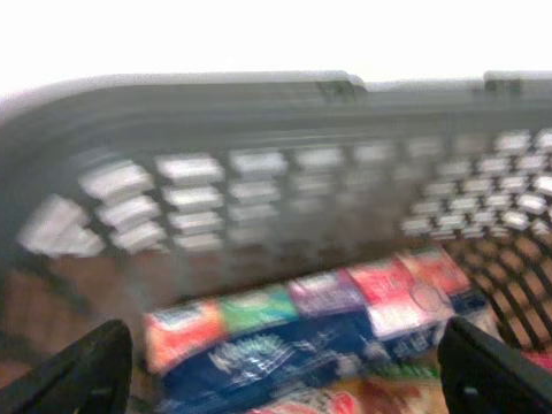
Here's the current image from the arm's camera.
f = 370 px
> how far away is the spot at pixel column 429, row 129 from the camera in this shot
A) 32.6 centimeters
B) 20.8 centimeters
B
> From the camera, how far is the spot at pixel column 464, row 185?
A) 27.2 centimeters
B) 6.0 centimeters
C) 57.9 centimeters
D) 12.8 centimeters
A
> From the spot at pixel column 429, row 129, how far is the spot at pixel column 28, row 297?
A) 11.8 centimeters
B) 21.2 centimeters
B
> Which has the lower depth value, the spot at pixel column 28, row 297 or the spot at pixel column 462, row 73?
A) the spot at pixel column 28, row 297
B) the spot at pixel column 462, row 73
A
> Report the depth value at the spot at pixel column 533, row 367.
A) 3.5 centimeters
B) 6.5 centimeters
B
